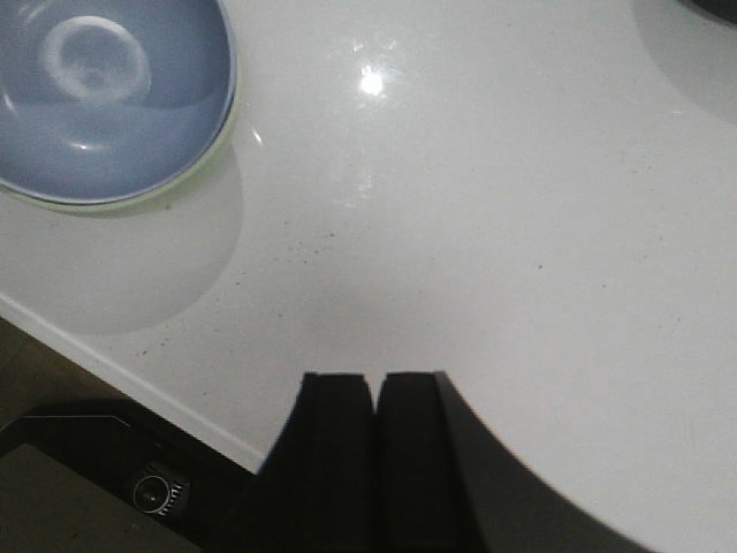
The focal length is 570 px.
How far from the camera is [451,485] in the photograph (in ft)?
0.272

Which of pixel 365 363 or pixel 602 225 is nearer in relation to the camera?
pixel 365 363

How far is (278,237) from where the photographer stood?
31.2cm

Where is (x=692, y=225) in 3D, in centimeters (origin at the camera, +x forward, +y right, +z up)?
(33.2, 19.0, 2.2)

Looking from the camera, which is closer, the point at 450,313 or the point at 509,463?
the point at 509,463

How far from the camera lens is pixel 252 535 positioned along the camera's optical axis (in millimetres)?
71

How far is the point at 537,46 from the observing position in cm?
35.6

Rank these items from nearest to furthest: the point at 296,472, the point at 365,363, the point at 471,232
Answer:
1. the point at 296,472
2. the point at 365,363
3. the point at 471,232

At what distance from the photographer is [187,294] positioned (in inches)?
11.85

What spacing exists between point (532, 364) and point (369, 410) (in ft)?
0.739

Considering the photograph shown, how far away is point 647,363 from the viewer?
30.9 centimetres

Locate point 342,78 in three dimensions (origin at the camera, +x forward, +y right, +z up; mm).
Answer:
(340, -13, 110)

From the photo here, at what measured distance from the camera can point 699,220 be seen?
333mm

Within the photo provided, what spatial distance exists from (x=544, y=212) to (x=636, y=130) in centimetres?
8.1

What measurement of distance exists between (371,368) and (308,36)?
0.202 meters

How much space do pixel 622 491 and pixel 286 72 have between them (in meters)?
0.294

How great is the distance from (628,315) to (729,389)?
65 millimetres

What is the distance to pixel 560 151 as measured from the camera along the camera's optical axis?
33.8 cm

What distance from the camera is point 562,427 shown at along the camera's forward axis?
298 millimetres

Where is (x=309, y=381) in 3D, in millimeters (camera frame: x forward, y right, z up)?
(110, -11, -23)

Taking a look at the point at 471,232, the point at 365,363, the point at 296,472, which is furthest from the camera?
the point at 471,232

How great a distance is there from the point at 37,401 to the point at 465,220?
90.8cm
